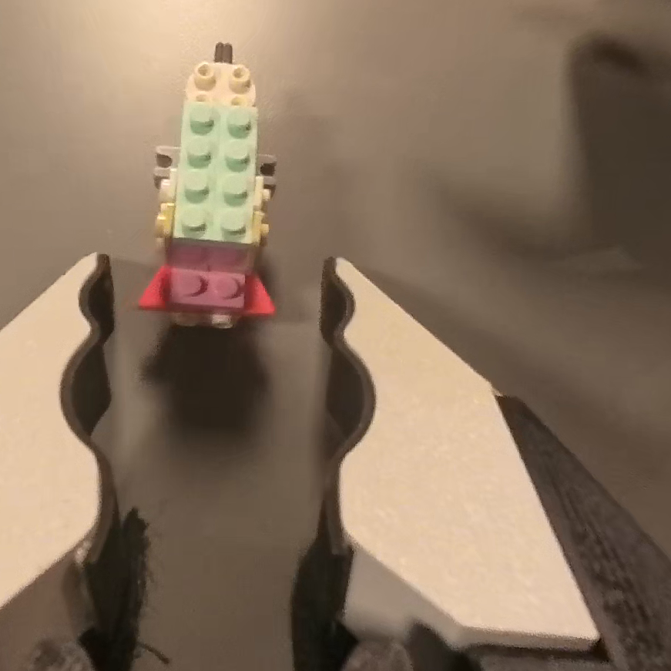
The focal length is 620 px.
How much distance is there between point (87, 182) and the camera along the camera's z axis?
0.151m

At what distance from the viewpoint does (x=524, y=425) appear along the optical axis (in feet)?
0.310

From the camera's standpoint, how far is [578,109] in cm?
19.3

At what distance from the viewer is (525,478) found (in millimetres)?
86

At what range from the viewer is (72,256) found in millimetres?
145

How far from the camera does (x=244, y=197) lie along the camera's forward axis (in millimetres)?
125
